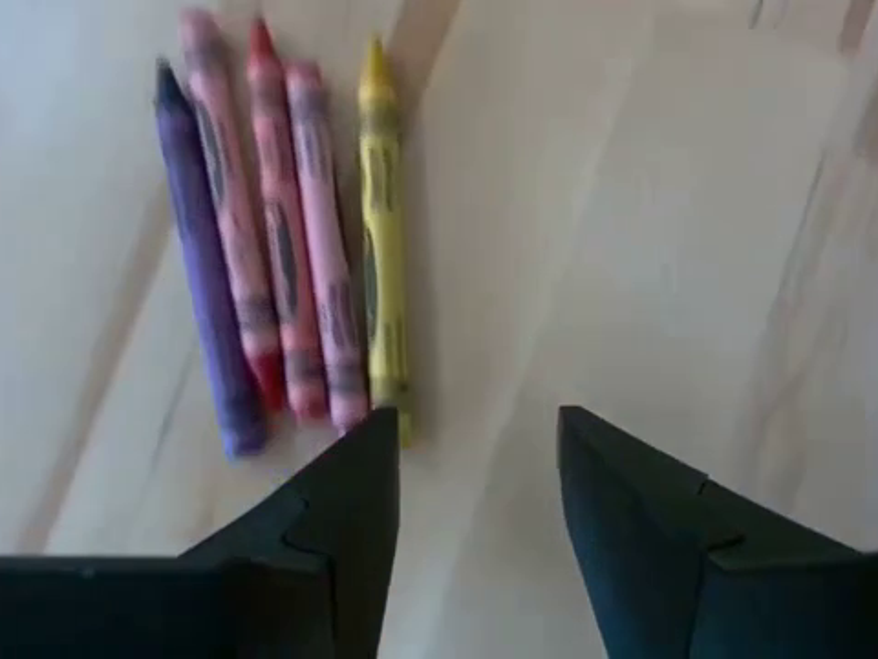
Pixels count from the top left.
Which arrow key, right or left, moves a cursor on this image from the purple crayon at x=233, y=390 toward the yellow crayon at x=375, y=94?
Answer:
right
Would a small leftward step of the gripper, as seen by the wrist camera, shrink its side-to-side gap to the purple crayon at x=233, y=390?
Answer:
yes
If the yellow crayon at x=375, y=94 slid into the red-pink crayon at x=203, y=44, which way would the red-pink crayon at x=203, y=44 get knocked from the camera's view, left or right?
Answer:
left
